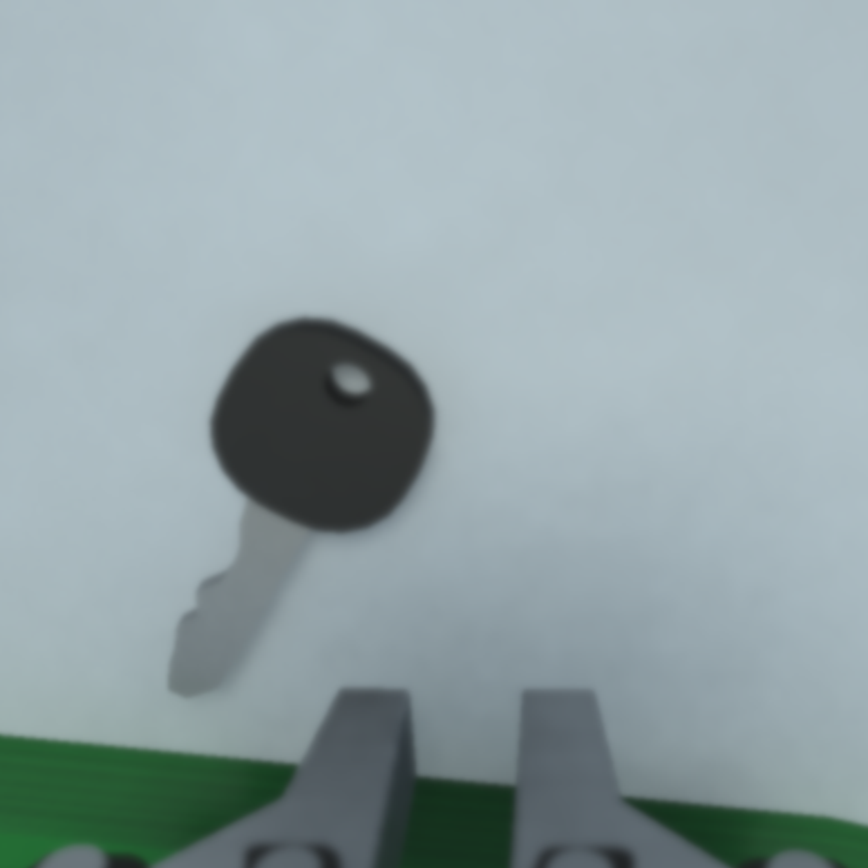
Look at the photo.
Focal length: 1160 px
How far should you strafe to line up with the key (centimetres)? 1.6 left
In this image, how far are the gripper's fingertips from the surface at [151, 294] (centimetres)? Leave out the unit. 4.8
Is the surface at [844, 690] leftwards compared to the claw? No.
